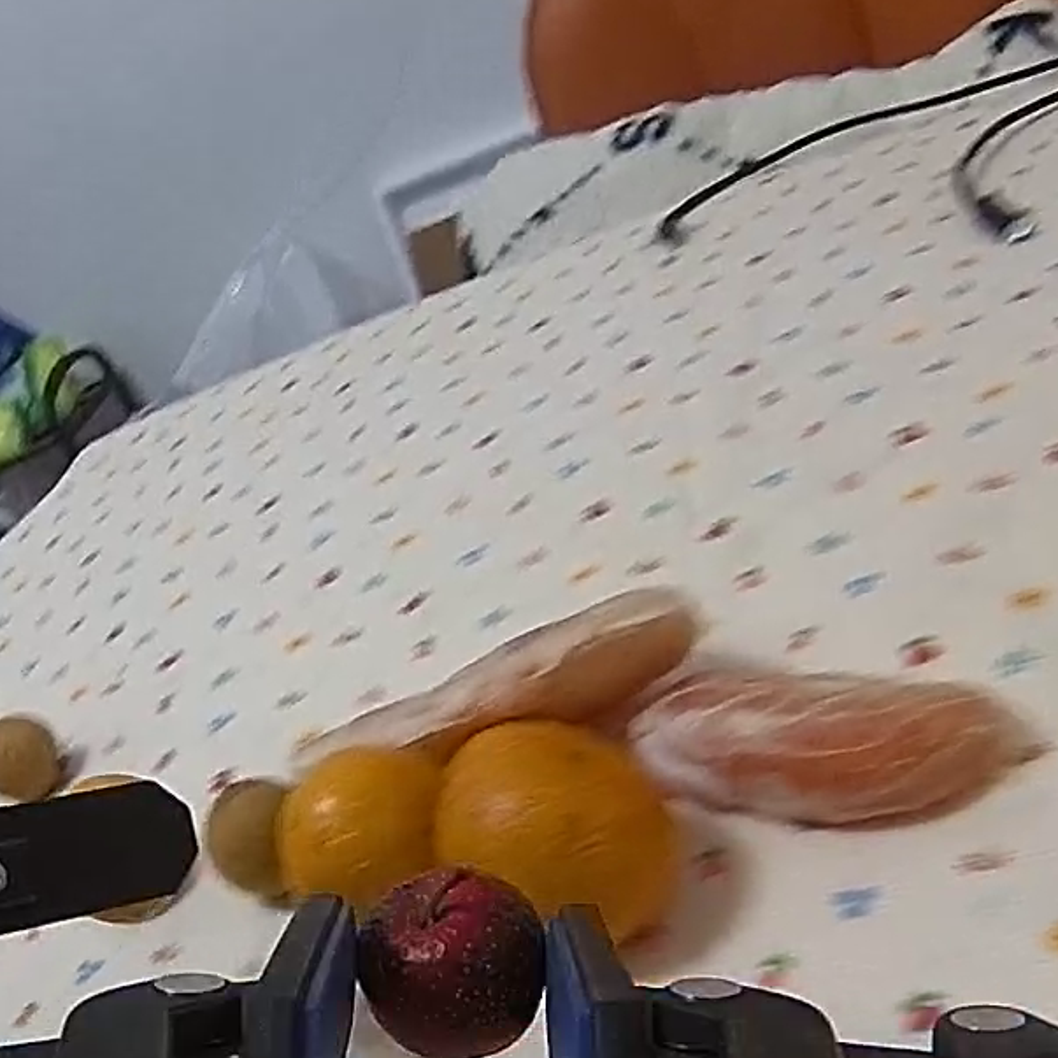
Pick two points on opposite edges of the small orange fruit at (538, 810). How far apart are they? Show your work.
Physical size ≈ 4.5 cm
Edge pixels: (449, 765), (676, 879)
Size in the image = sqrt((676 - 449)^2 + (879 - 765)^2) = 254 px
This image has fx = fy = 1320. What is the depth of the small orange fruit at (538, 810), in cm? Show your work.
Depth = focal length * physical size / size in the image = 1320 * 4.5 / 254 = 23.4 cm
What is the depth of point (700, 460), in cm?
35.6
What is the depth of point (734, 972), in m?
0.215
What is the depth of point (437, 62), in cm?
166.2
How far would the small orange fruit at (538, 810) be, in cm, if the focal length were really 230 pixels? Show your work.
Depth = focal length * physical size / size in the image = 230 * 4.5 / 254 = 4.1 cm
